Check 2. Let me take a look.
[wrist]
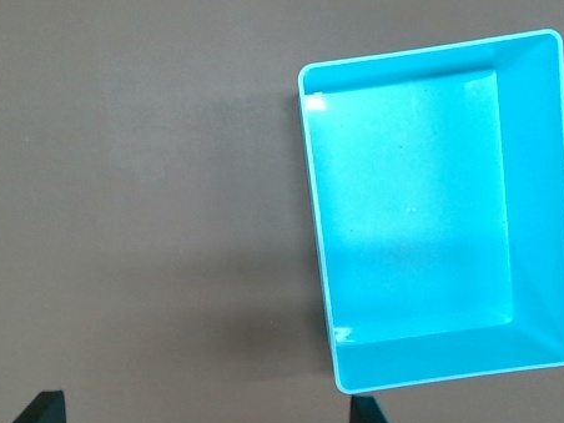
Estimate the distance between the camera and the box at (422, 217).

566 mm

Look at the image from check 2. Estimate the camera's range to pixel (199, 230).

551 mm

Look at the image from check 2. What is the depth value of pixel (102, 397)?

562 mm

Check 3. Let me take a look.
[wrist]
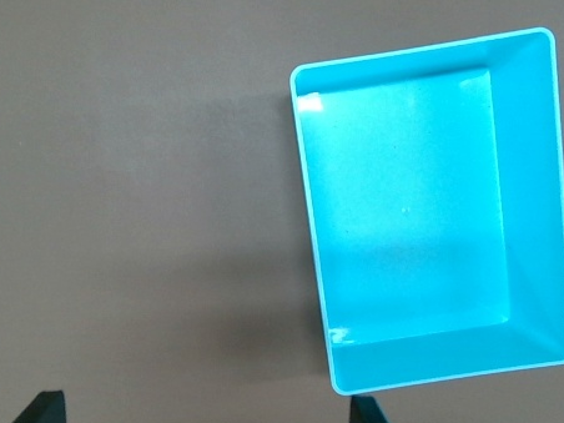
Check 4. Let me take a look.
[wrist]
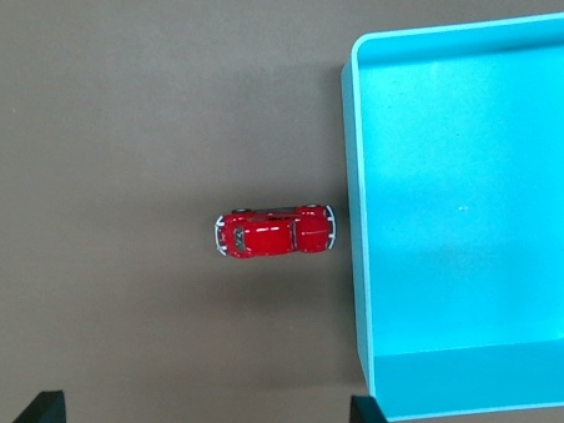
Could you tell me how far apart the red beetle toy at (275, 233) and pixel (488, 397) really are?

239 mm

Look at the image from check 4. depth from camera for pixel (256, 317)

500 mm

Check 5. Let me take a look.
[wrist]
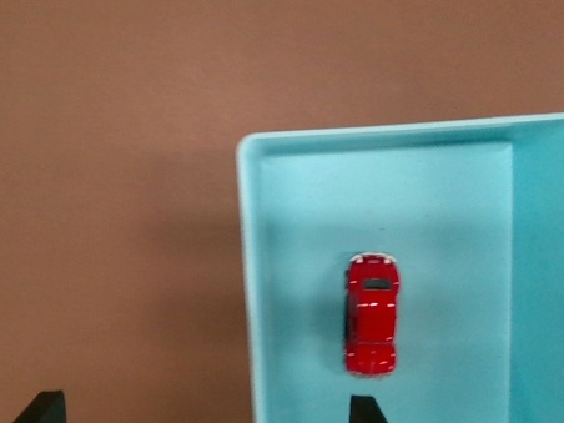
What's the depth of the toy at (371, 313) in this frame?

407 mm

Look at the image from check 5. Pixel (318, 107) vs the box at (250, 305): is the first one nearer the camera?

No

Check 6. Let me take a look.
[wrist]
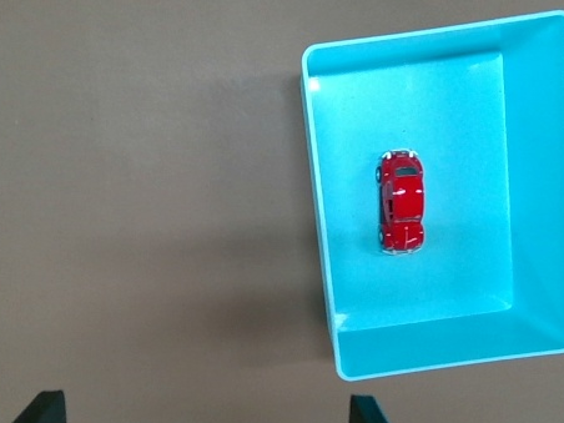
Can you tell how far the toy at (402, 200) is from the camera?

514 mm

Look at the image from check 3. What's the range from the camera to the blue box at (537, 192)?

503 mm

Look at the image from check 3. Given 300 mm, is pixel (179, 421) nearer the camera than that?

No

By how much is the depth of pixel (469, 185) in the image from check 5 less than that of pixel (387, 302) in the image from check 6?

134 mm

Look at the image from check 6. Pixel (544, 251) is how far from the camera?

515 mm

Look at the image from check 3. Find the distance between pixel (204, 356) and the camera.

564 mm

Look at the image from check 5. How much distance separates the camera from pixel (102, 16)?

420 mm

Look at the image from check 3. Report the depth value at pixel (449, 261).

571 mm

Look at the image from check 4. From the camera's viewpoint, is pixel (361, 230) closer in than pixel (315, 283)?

Yes

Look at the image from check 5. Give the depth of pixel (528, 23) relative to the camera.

424 mm

